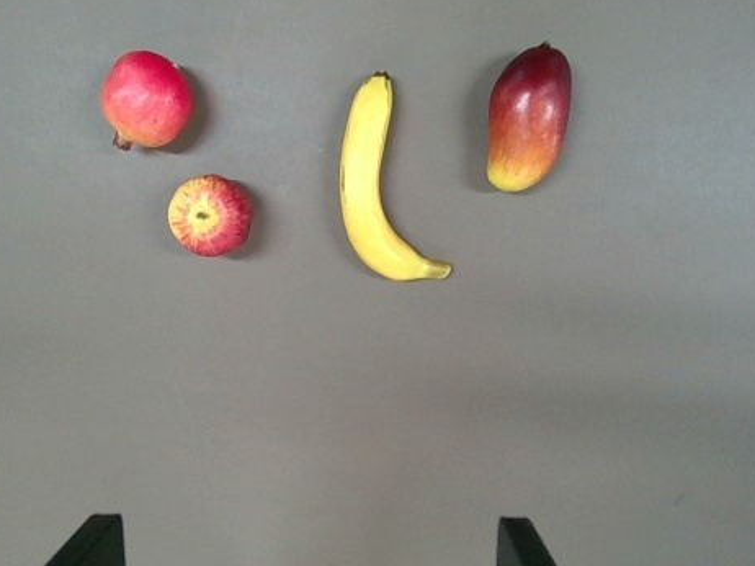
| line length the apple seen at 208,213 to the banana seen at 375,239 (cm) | 14.8 |
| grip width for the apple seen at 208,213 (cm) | 7.1 |
